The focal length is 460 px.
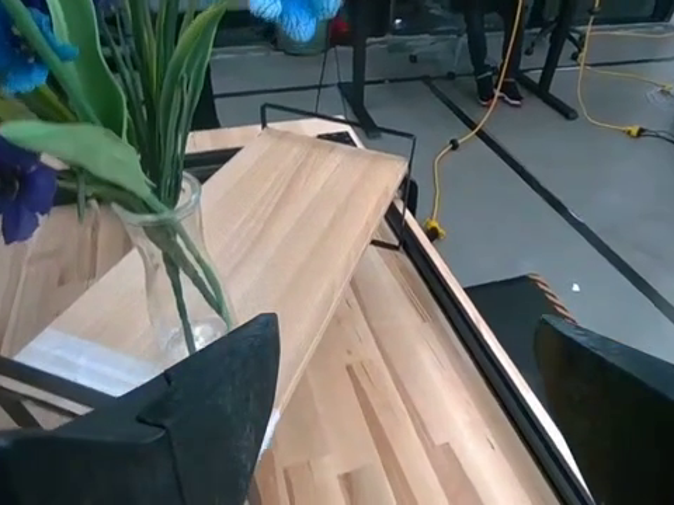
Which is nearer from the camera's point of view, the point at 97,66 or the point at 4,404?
the point at 97,66

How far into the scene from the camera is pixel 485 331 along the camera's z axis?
1.737 feet

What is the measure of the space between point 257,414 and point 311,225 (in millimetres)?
367

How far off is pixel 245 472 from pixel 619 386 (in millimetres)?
68

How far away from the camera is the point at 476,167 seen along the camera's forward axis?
243.9 centimetres

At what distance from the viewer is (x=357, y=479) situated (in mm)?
418

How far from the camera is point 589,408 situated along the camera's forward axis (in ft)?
0.265

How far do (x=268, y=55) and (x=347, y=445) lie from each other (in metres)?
3.634

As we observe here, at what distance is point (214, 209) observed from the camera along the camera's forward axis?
0.471 m

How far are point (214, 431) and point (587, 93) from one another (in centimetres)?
374.7

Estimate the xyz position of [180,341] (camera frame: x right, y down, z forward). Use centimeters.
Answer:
(-10.7, 6.1, 32.2)

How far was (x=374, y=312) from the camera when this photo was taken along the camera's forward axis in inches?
22.42

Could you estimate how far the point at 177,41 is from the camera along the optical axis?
0.212 m

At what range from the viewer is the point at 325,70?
131.82 inches

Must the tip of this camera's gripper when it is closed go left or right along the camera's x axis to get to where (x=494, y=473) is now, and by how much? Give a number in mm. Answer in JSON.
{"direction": "right", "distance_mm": 131}

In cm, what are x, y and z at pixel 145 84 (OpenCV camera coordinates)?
(-8.4, -7.4, 20.7)

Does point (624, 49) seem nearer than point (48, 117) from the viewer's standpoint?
No

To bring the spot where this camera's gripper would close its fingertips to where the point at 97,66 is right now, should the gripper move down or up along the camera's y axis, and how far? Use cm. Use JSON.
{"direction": "up", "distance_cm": 8.5}

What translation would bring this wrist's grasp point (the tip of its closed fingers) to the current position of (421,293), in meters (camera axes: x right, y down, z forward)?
(0.093, 0.036, 0.484)

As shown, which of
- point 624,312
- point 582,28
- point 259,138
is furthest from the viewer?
point 582,28

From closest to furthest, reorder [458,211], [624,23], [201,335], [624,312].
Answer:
1. [201,335]
2. [624,312]
3. [458,211]
4. [624,23]

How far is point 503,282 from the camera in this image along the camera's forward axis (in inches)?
69.33

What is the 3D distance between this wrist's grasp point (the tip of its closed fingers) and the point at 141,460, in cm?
6.8

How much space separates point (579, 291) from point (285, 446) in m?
1.648

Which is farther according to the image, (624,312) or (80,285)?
(624,312)

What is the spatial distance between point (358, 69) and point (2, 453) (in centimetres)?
313.6

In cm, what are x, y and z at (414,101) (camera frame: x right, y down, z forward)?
(53.4, -102.7, 306.9)
